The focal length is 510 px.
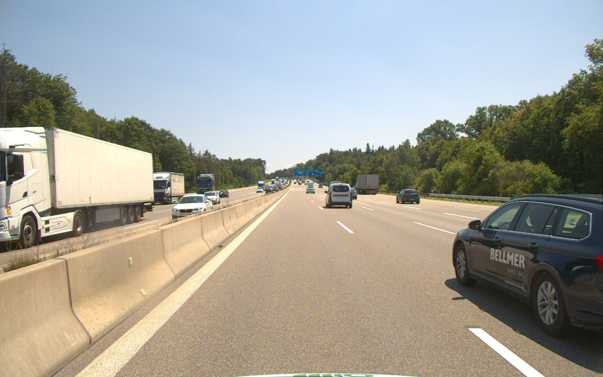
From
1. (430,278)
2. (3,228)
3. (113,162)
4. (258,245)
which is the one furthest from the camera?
(113,162)

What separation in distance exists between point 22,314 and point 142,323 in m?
1.83

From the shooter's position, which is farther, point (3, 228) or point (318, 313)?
point (3, 228)

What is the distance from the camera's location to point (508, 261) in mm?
6431

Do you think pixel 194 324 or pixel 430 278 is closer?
pixel 194 324

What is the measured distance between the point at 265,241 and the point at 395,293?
746cm

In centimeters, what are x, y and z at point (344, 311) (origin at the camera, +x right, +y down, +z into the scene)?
(48, 150, 630)

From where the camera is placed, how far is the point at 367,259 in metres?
11.0

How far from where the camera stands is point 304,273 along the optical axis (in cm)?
907

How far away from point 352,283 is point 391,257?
3427 mm

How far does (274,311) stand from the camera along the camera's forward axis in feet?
20.4

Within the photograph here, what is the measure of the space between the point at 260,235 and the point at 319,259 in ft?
17.8

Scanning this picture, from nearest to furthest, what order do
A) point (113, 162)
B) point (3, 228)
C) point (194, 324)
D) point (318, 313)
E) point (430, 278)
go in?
1. point (194, 324)
2. point (318, 313)
3. point (430, 278)
4. point (3, 228)
5. point (113, 162)

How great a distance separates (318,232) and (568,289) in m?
12.6

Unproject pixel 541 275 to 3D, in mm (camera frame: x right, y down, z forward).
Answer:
(2577, 934, 5551)

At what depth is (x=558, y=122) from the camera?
63.8 meters

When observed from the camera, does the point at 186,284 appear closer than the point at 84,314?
No

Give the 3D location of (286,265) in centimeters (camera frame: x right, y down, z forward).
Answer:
(-38, 150, 992)

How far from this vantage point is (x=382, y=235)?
54.1 feet

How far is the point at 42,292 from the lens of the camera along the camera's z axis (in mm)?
4298

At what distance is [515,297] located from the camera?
6549 mm

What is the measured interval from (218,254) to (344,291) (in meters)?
4.71

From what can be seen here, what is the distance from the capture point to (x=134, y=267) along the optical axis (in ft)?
22.1
